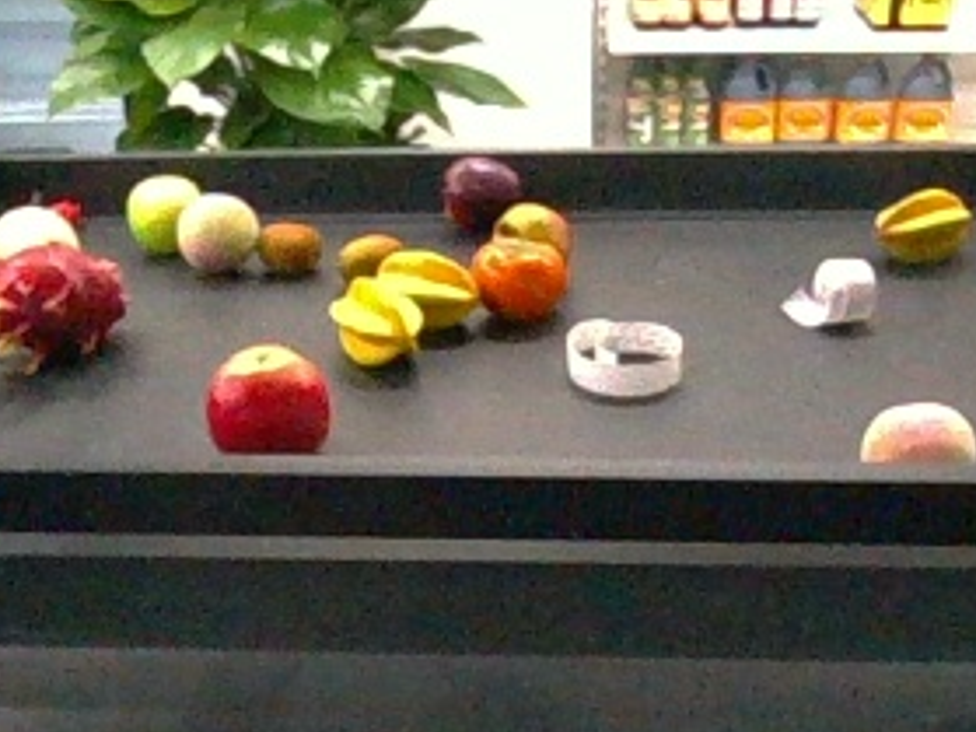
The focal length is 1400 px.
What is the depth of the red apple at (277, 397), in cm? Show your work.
Actual span ~ 9.1 cm
Opposite edges: (208, 397), (330, 397)
Apparent span = 330 - 208 = 122 px
Distance from the camera = focal length * actual span / apparent span = 1400 * 9.1 / 122 = 104.4 cm
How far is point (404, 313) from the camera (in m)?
1.200
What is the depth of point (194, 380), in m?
1.188
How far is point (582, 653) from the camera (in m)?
0.844
